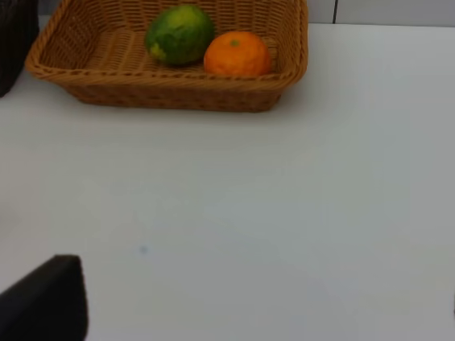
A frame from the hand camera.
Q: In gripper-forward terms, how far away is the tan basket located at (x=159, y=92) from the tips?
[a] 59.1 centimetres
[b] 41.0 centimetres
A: [b] 41.0 centimetres
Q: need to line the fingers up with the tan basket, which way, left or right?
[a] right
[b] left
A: [b] left
